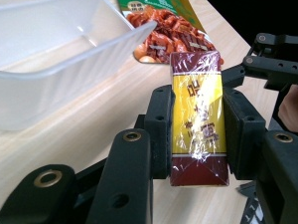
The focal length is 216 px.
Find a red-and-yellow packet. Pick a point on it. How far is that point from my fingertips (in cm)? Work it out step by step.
Where the fingertips would meet: at (200, 108), depth ≈ 11.2 cm
Red-and-yellow packet: at (198, 120), depth ≈ 10.5 cm
Ahead = object depth - fingertip depth = 10.5 - 11.2 = -0.7 cm
Right of the fingertips ≈ -0.2 cm
Down from the fingertips ≈ 0.6 cm
Straight-line distance = √(ahead² + right² + down²) = √((-0.7)² + (-0.2)² + 0.6²) = 0.9 cm
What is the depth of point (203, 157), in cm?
9.8
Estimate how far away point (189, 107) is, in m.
0.108
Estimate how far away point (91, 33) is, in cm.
24.0
